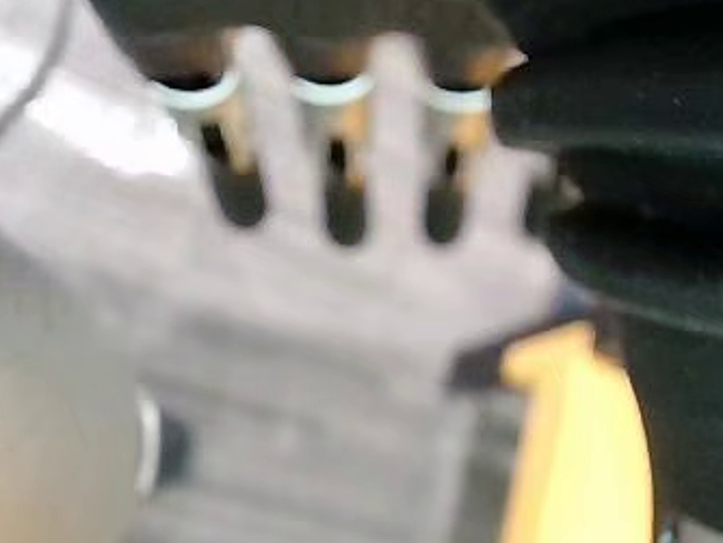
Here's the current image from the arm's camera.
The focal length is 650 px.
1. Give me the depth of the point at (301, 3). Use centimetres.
About 10.5 cm
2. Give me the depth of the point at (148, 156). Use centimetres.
About 56.2 cm
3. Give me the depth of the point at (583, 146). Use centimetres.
About 6.9 cm
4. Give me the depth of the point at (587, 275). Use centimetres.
About 7.2 cm
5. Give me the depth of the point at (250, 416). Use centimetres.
About 53.5 cm
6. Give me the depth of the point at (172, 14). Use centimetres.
About 10.7 cm
